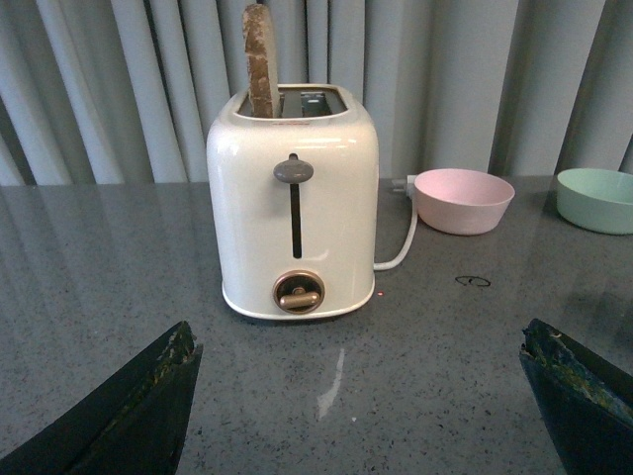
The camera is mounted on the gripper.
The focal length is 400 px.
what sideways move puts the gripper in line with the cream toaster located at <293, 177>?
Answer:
Left by 2.2 cm
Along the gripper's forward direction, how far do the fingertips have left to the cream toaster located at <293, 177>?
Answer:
Approximately 14.0 cm
